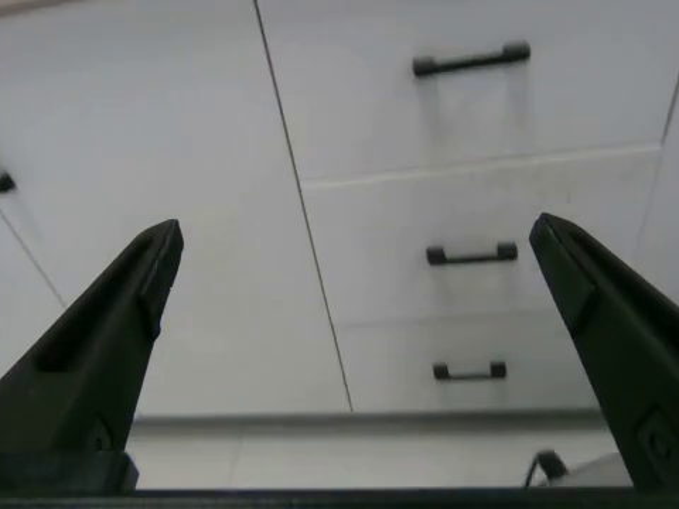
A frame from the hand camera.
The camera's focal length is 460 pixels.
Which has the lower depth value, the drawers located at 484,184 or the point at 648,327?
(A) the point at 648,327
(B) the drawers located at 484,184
A
